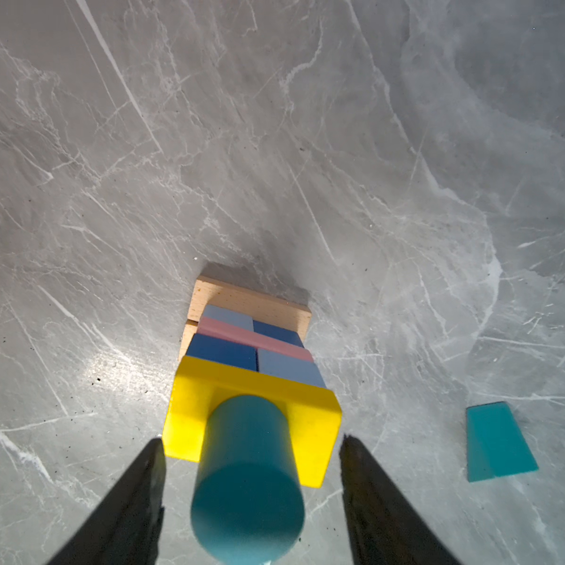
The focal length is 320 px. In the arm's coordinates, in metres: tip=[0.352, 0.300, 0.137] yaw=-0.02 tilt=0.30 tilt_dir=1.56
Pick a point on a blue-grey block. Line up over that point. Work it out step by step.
Blue-grey block: pixel (215, 312)
Going straight down, the gripper lands at: (250, 455)
Offset right in the picture ≈ -0.020 m
Offset up in the picture ≈ 0.016 m
Picture right, in the arm's axes = (cos(yaw), sin(yaw)) = (cos(-0.02), sin(-0.02)) = (1.000, -0.020)
Picture up, in the arm's axes = (-sin(yaw), cos(yaw)) = (0.020, 1.000)
Move = offset right × picture right + offset up × picture up = -0.020 × (1.000, -0.020) + 0.016 × (0.020, 1.000) = (-0.020, 0.016) m
Goal = tip + move = (0.352, 0.300) + (-0.020, 0.016) = (0.332, 0.316) m
Distance to move = √((-0.020)² + 0.016²) = 0.026 m
Lined up already (within 0.02 m)? 0.026 ≥ 0.02, so no
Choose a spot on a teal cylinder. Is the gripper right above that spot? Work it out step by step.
Teal cylinder: pixel (246, 499)
Going straight down, the gripper lands at: (250, 455)
Offset right in the picture ≈ -0.001 m
Offset up in the picture ≈ 0.000 m
Picture right, in the arm's axes = (cos(yaw), sin(yaw)) = (cos(-0.02), sin(-0.02)) = (1.000, -0.020)
Picture up, in the arm's axes = (-sin(yaw), cos(yaw)) = (0.020, 1.000)
Move = offset right × picture right + offset up × picture up = -0.001 × (1.000, -0.020) + 0.000 × (0.020, 1.000) = (-0.001, 0.000) m
Goal = tip + move = (0.352, 0.300) + (-0.001, 0.000) = (0.351, 0.300) m
Distance to move = √((-0.001)² + 0.000²) = 0.001 m
Lined up (within 0.02 m)? 0.001 < 0.02, so yes
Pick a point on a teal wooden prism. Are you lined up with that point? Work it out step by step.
Teal wooden prism: pixel (501, 456)
Going straight down, the gripper lands at: (250, 455)
Offset right in the picture ≈ 0.168 m
Offset up in the picture ≈ -0.081 m
Picture right, in the arm's axes = (cos(yaw), sin(yaw)) = (cos(-0.02), sin(-0.02)) = (1.000, -0.020)
Picture up, in the arm's axes = (-sin(yaw), cos(yaw)) = (0.020, 1.000)
Move = offset right × picture right + offset up × picture up = 0.168 × (1.000, -0.020) + (-0.081) × (0.020, 1.000) = (0.166, -0.084) m
Goal = tip + move = (0.352, 0.300) + (0.166, -0.084) = (0.518, 0.216) m
Distance to move = √(0.166² + (-0.084)²) = 0.186 m
Lined up (within 0.02 m)? 0.186 ≥ 0.02, so no
